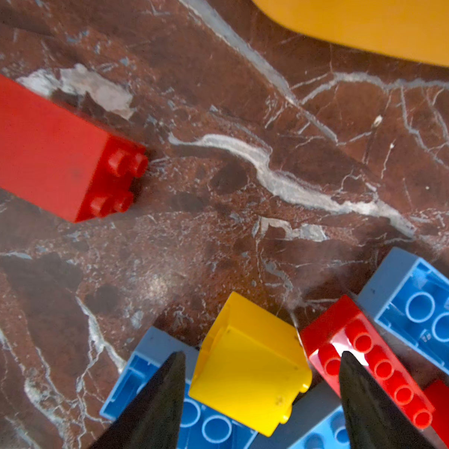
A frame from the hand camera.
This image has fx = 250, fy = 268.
Aiming the end effector at the red lego at (39, 152) requires, in the camera image, a move up.
The move that takes the tool tip to the blue brick at (413, 301), in its own frame, is 70 millimetres to the right, 7 millimetres up and 25 millimetres forward.
In the left-right direction, the red lego at (39, 152) is displaced from the claw by 72 millimetres to the left.
Along the gripper's pointing direction, the red lego at (39, 152) lies ahead of the fingertips by 24 millimetres.
The arm's lateral step to align the jaws with the yellow lego at (251, 376) is 3 millimetres to the left.
